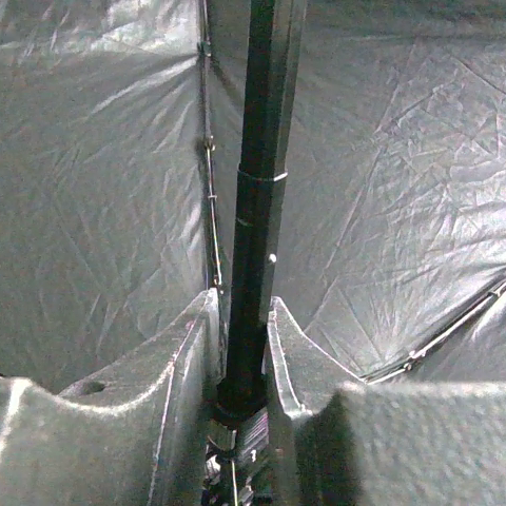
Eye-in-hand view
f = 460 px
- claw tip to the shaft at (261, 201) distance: 64 mm
